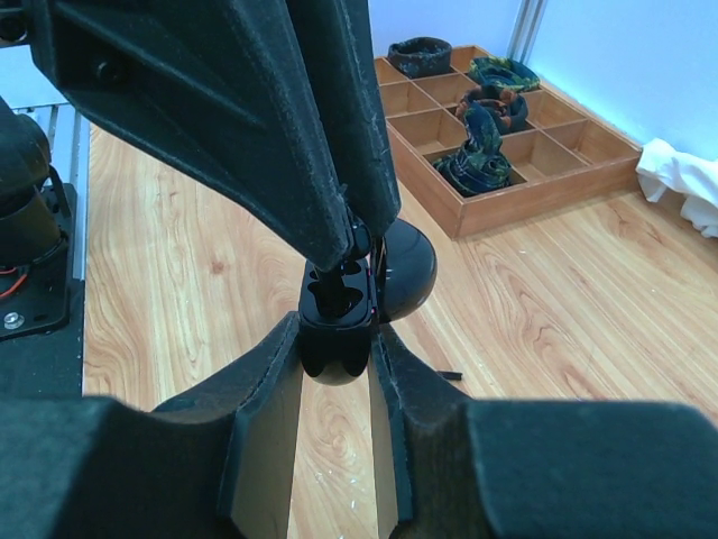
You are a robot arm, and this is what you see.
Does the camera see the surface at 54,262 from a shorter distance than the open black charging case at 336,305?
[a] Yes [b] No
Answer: [b]
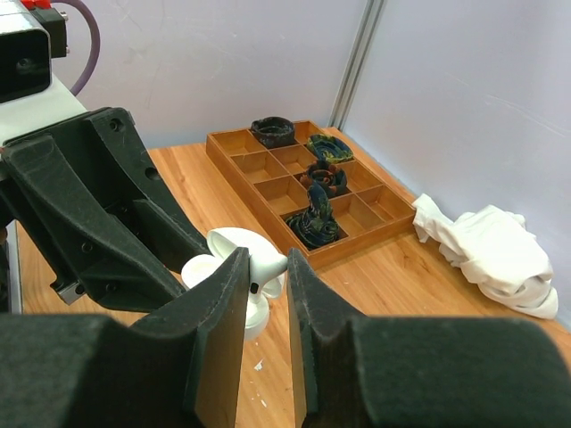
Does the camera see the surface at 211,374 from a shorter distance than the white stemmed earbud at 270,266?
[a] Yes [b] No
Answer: [a]
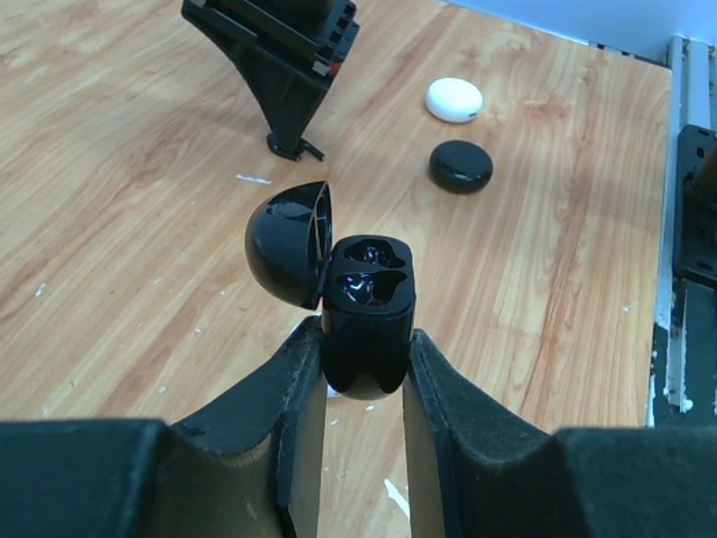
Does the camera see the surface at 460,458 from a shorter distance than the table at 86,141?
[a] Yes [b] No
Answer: [a]
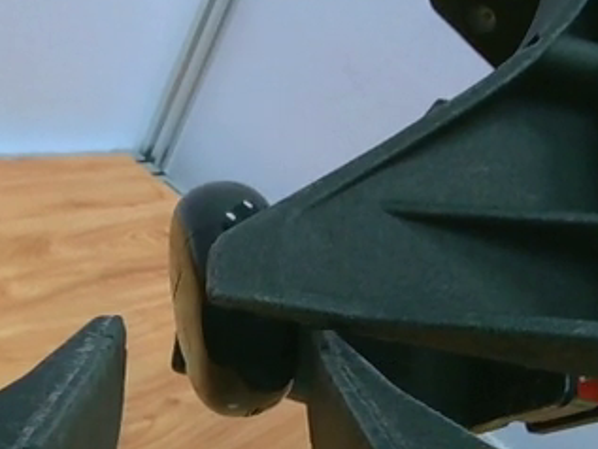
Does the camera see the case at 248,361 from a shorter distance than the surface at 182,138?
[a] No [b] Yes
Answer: [b]
